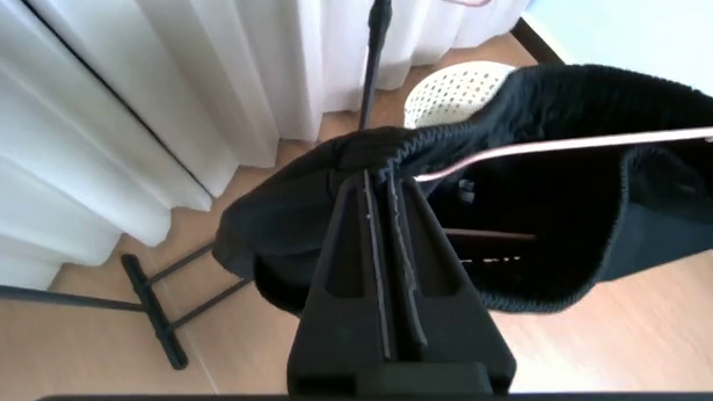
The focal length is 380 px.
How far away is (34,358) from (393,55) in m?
1.47

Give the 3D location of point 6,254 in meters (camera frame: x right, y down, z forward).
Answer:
(-0.925, 0.143, 0.973)

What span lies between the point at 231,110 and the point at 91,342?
2.779ft

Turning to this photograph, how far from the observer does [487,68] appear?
1.20 metres

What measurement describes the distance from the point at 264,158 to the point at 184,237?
379 mm

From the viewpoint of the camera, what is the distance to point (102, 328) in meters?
1.16

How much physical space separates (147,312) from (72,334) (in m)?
0.25

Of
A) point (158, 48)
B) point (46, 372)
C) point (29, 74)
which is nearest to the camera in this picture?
point (29, 74)

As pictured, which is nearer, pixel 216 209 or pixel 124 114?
pixel 124 114

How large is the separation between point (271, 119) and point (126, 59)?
545 mm

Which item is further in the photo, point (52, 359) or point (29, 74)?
point (52, 359)

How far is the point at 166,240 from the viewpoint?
126.0 centimetres

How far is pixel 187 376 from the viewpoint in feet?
3.69

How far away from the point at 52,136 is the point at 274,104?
0.58 metres

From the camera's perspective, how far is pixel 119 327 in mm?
1162

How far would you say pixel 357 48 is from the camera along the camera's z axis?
3.609ft

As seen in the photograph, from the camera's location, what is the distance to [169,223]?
1274 millimetres

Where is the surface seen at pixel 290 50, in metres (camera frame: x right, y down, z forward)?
(-0.165, -0.373, 0.935)

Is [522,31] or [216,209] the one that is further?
[522,31]

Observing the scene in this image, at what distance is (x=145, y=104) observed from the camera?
79.5 cm

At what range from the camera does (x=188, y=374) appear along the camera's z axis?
44.33 inches

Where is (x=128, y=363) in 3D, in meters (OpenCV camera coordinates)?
(-0.695, 0.496, 1.128)

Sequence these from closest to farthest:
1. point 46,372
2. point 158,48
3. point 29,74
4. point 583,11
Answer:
point 29,74 → point 158,48 → point 46,372 → point 583,11
